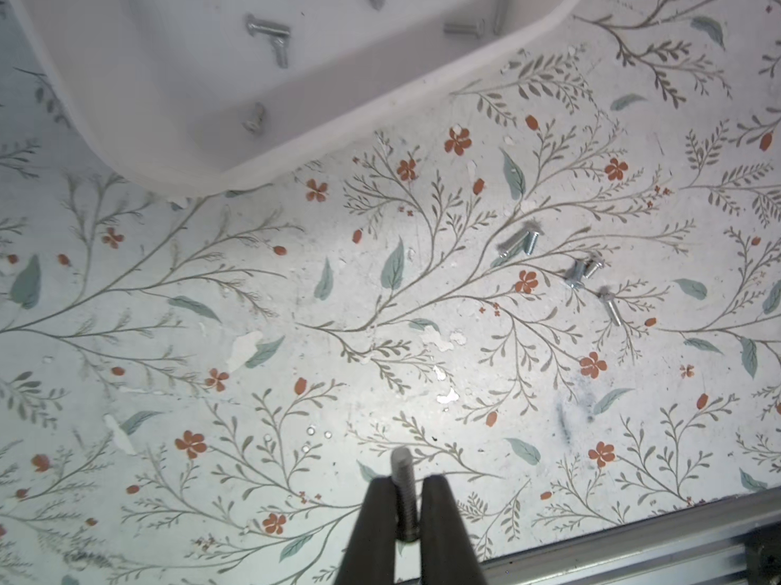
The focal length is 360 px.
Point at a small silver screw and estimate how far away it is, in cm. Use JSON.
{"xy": [452, 27], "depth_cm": 21.2}
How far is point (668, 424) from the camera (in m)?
0.26
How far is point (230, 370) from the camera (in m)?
0.23
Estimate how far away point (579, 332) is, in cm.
24.4
